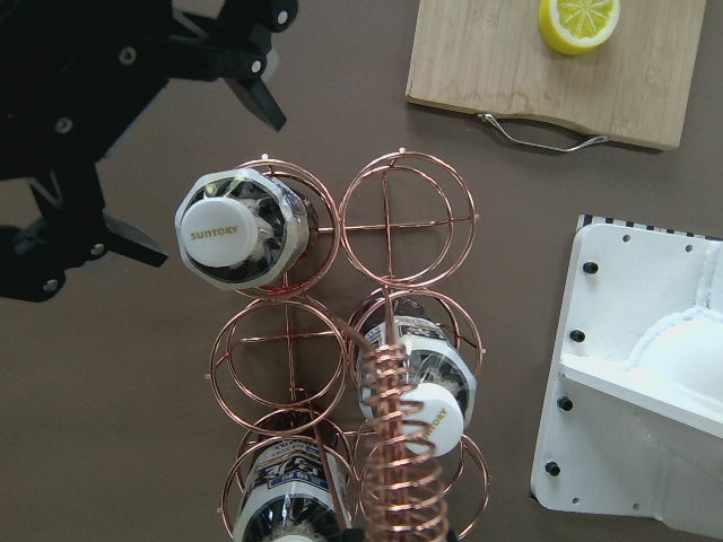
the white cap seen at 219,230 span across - 35 millimeters
